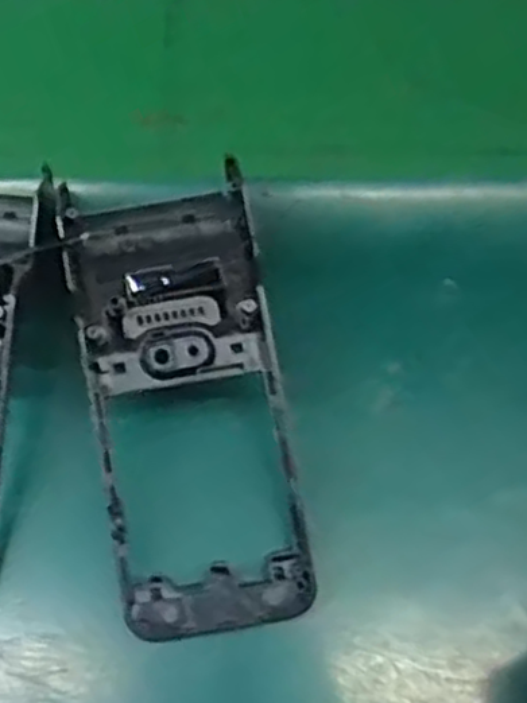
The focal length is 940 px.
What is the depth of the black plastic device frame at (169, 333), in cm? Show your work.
Edge pixels: (151, 203), (228, 630)
True size ≈ 17.1 cm
Apparent size = √((228 − 151)² + (630 − 203)²) = 434 px
Distance from the camera = focal length × true size / apparent size = 940 × 17.1 / 434 = 37.0 cm
